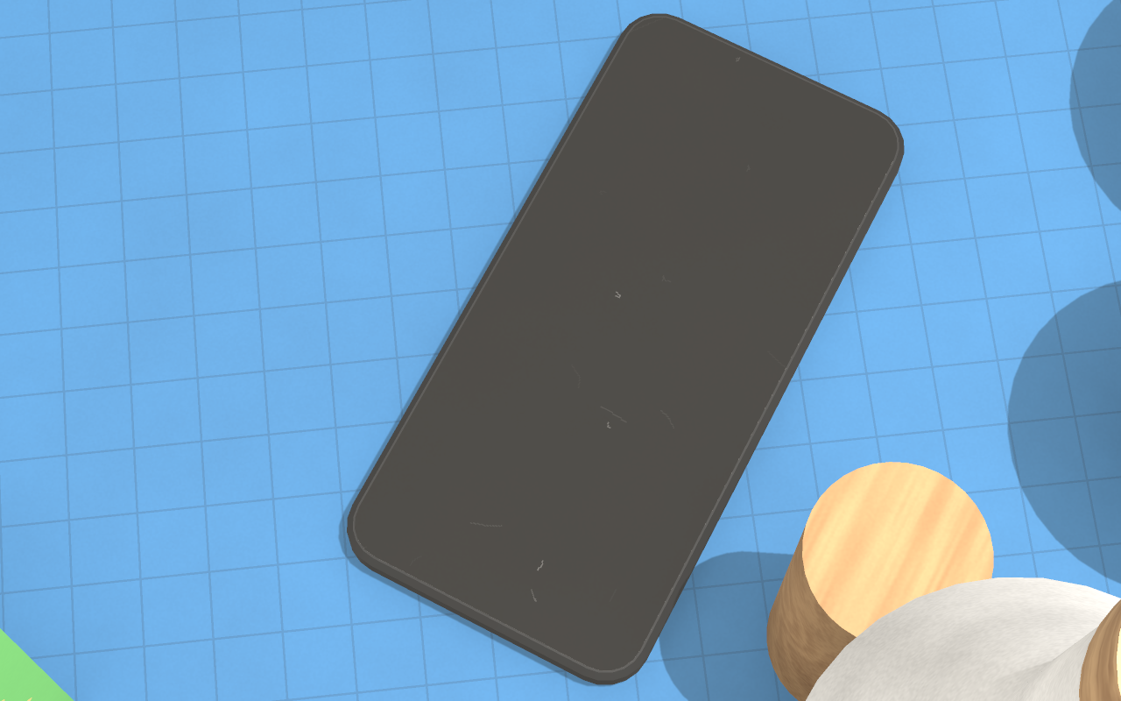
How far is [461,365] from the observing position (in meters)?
0.547

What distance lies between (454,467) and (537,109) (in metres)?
0.098

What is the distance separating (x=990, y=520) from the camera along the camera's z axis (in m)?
0.544

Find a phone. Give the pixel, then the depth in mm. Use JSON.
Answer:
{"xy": [626, 348], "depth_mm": 549}

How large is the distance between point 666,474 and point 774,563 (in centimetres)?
3.3

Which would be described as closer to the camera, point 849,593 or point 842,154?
point 849,593

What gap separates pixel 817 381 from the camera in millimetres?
555

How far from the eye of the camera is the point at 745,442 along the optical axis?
0.541 m

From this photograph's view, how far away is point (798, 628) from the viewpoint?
1.594ft

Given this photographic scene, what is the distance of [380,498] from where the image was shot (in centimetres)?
53.6

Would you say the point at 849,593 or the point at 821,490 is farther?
the point at 821,490

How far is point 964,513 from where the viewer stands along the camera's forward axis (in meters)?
0.463

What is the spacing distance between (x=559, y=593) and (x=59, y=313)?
0.461 ft

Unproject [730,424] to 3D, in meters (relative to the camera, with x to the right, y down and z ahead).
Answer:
(0.040, 0.017, 0.543)

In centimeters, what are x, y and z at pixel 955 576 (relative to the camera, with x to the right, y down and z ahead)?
(7.9, 4.5, 45.9)

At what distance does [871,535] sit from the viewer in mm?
462

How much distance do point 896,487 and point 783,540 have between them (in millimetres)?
80

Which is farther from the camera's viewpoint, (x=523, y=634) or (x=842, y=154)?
(x=842, y=154)
